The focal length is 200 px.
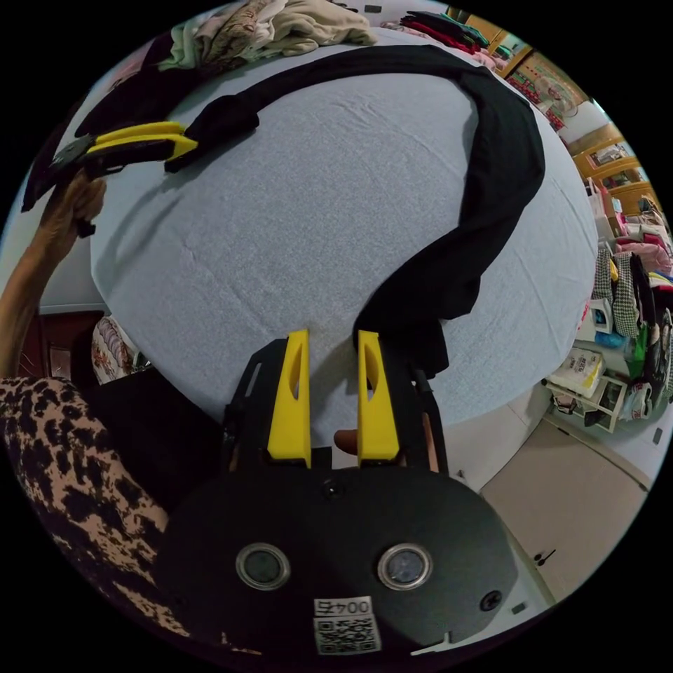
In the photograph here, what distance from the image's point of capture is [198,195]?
0.23m

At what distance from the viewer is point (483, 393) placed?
0.938 feet

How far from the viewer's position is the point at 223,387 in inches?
11.52

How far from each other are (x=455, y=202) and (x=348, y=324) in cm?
26.6

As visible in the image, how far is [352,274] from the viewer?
0.839 feet

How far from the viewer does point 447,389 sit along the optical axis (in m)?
0.28

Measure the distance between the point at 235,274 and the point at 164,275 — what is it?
158mm

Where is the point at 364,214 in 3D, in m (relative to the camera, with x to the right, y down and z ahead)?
(0.039, -0.181, 0.241)

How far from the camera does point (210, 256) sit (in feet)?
0.83

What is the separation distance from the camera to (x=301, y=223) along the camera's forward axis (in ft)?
0.80

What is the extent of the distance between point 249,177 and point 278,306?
221mm

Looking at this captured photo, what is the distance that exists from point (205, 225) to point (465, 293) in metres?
0.41

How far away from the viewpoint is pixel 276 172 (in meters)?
0.23

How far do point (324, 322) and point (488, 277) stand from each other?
27.4 cm

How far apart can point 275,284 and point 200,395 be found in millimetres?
240

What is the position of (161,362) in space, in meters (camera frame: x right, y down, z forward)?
(-0.335, 0.034, 0.288)

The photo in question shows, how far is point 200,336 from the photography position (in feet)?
0.91

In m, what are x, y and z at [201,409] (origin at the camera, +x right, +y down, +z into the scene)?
(-0.256, 0.124, 0.311)
